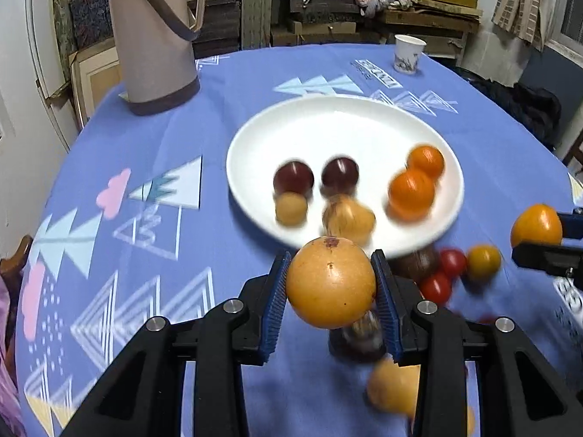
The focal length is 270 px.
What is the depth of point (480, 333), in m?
0.07
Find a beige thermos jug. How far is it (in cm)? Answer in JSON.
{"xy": [153, 23], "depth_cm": 29.5}
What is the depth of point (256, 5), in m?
1.11
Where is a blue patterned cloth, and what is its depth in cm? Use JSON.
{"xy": [144, 231], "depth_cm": 22.9}
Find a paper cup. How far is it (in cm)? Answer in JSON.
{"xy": [407, 46], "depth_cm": 51.9}
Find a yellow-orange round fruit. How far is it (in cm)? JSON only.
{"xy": [331, 278], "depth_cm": 9.4}
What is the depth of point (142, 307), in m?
0.17
